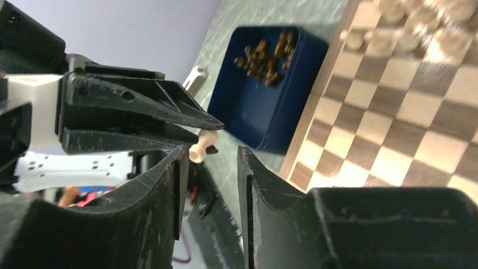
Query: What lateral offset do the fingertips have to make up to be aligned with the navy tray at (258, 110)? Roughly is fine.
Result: Just about 67 mm right.
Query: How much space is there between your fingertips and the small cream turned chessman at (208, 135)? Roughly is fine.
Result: Distance is 77 mm.
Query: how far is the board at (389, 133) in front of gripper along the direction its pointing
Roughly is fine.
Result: 79 mm more.
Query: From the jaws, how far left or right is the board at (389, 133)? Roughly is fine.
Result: I'd say 169 mm right.
